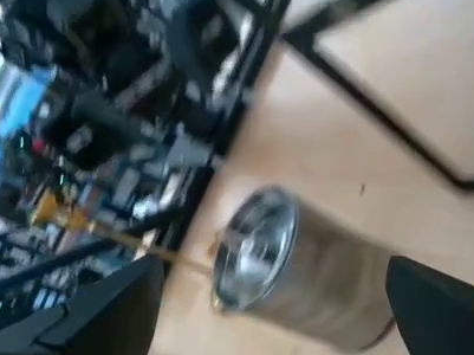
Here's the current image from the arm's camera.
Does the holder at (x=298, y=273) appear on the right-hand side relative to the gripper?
Yes.
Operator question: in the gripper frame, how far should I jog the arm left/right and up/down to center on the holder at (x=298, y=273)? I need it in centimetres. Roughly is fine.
Shift 2 cm right and 4 cm down.
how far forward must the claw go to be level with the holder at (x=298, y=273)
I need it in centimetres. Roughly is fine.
Looks like 7 cm.
